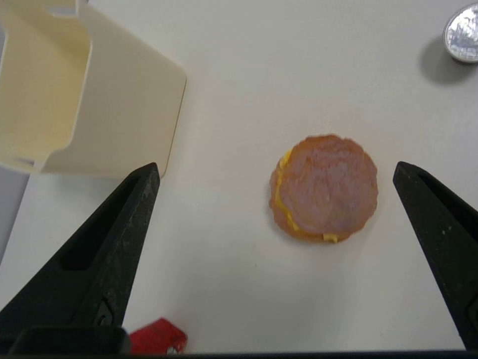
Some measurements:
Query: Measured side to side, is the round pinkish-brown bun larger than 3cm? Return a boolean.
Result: True
